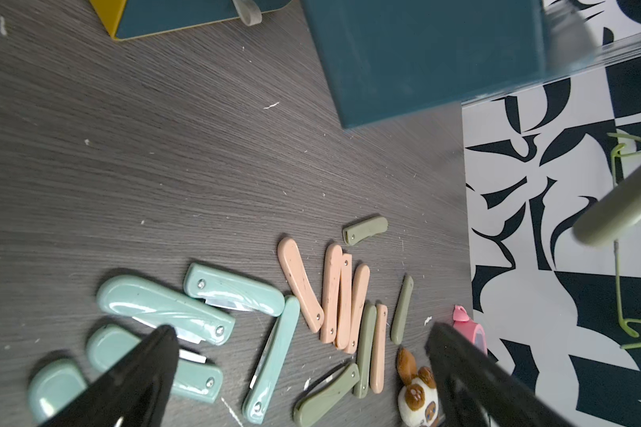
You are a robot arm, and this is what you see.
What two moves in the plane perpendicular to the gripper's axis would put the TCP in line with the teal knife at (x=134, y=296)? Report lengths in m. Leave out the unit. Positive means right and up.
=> [-0.105, -0.046]
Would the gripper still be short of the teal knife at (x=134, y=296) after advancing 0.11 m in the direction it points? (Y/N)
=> N
